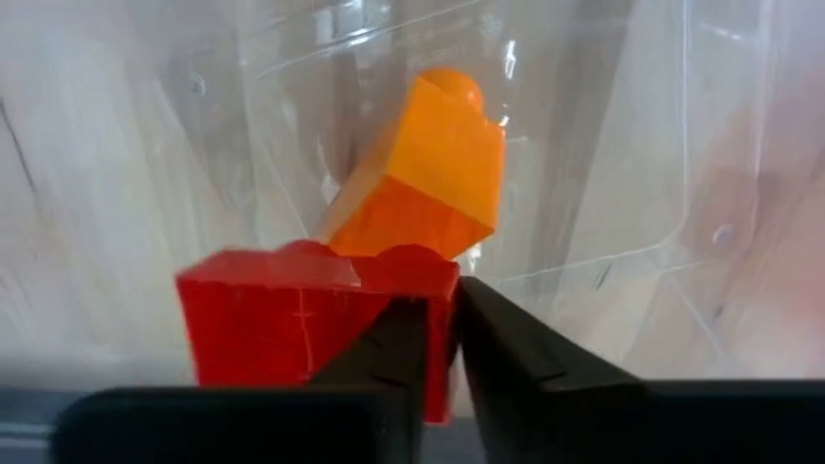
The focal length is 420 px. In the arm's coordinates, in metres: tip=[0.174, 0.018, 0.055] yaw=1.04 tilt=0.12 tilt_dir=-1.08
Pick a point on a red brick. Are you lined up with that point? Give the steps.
Red brick: pixel (303, 321)
Going straight down, the gripper lands at: (451, 300)
Offset right in the picture ≈ -0.033 m
Offset up in the picture ≈ 0.006 m (measured in the arm's xy plane; from this camera angle, the point appears below the landing spot)
Picture right, in the arm's axes = (cos(yaw), sin(yaw)) = (cos(1.04), sin(1.04)) = (0.506, 0.862)
Picture up, in the arm's axes = (-sin(yaw), cos(yaw)) = (-0.862, 0.506)
Move = offset right × picture right + offset up × picture up = -0.033 × (0.506, 0.862) + 0.006 × (-0.862, 0.506) = (-0.022, -0.025) m
Target = tip + move = (0.174, 0.018) + (-0.022, -0.025) = (0.152, -0.007) m
Length of the move = √((-0.022)² + (-0.025)²) = 0.033 m
Lined up (within 0.02 m)? 0.033 ≥ 0.02, so no
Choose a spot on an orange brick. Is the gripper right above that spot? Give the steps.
Orange brick: pixel (432, 168)
Going straight down, the gripper lands at: (451, 300)
Offset right in the picture ≈ -0.007 m
Offset up in the picture ≈ 0.033 m
Picture right, in the arm's axes = (cos(yaw), sin(yaw)) = (cos(1.04), sin(1.04)) = (0.506, 0.862)
Picture up, in the arm's axes = (-sin(yaw), cos(yaw)) = (-0.862, 0.506)
Move = offset right × picture right + offset up × picture up = -0.007 × (0.506, 0.862) + 0.033 × (-0.862, 0.506) = (-0.032, 0.011) m
Target = tip + move = (0.174, 0.018) + (-0.032, 0.011) = (0.142, 0.029) m
Length of the move = √((-0.032)² + 0.011²) = 0.034 m
Lined up (within 0.02 m)? 0.034 ≥ 0.02, so no
